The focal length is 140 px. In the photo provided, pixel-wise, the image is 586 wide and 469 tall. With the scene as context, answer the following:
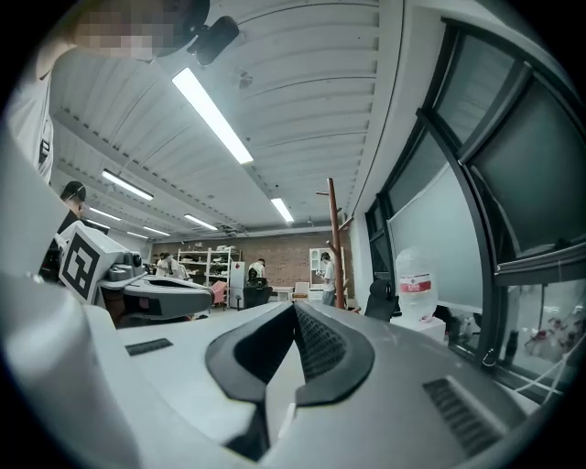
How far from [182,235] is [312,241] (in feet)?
18.29

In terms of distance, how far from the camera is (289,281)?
435.8 centimetres

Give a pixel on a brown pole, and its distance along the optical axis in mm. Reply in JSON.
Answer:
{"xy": [336, 246], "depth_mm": 617}

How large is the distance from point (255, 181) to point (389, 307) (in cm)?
253.7

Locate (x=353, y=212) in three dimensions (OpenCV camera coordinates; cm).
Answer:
(153.9, -54.2, 344.7)

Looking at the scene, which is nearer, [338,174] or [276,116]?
[276,116]

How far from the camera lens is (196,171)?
2.12 m

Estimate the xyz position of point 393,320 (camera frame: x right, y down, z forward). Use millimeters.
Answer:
(737, 658, 808)

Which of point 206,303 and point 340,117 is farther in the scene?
point 340,117

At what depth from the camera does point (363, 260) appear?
3.05m

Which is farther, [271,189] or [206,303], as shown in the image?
[271,189]

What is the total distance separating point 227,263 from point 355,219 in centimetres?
422.6

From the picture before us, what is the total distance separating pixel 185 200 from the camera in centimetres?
277.8

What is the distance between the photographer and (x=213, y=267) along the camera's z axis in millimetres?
4572

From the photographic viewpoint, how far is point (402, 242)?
179.9 centimetres

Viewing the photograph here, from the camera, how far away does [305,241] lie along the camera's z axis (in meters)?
4.61

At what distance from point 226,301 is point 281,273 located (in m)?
2.06

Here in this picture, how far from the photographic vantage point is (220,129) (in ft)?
3.59
